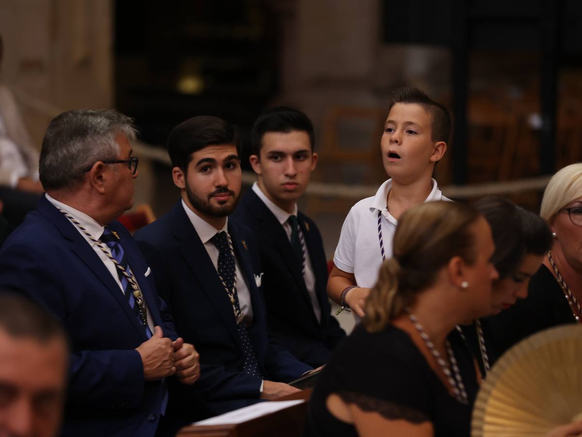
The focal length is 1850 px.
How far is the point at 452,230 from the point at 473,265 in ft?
0.36

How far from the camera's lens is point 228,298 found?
22.3ft

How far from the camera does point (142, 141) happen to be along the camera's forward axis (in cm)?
2330

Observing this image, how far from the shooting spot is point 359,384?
4050mm

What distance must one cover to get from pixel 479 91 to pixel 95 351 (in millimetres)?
19231

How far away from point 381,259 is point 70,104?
33.1ft

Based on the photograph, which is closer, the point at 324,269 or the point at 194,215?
the point at 194,215

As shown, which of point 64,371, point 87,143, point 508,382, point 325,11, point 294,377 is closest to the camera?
point 64,371

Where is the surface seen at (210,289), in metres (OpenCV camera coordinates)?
(-0.29, 0.26, 6.72)

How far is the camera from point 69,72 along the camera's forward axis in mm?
16311

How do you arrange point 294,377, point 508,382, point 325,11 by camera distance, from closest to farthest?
point 508,382, point 294,377, point 325,11

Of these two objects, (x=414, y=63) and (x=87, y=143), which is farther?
(x=414, y=63)

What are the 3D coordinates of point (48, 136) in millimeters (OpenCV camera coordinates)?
(-785, -264, 5978)

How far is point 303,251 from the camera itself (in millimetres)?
8336

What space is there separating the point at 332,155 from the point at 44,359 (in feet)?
49.0

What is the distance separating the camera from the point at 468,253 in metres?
4.21

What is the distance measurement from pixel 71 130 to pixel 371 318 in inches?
79.2

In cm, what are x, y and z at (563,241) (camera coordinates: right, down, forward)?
(94, 8, 634)

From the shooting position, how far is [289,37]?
23.1 m

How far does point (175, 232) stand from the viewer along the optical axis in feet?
22.3

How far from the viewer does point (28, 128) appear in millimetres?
15899

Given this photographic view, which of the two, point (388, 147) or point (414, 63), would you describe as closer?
point (388, 147)

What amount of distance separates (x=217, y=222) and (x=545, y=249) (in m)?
2.13
